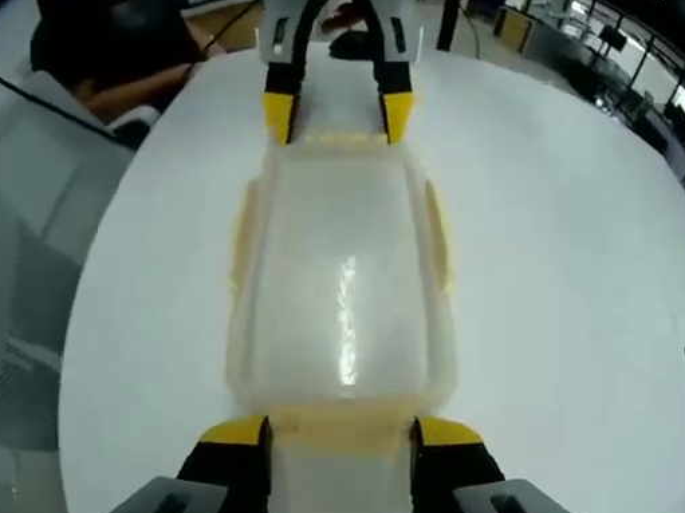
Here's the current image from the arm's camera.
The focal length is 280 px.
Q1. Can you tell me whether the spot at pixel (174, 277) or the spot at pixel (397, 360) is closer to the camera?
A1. Looking at the spot at pixel (174, 277) and the spot at pixel (397, 360), the camera sits closer to the spot at pixel (397, 360).

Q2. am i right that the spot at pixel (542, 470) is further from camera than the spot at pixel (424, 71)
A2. no

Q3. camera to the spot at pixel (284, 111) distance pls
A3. From the lens, the spot at pixel (284, 111) is about 18.2 cm away.

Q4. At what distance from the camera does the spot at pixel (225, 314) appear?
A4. The estimated depth of the spot at pixel (225, 314) from the camera is 14.1 cm.

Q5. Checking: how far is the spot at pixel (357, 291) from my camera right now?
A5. The spot at pixel (357, 291) has a depth from the camera of 14.7 cm.

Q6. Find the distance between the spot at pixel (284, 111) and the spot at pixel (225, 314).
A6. Straight-line distance, the spot at pixel (284, 111) to the spot at pixel (225, 314): 14.2 cm.

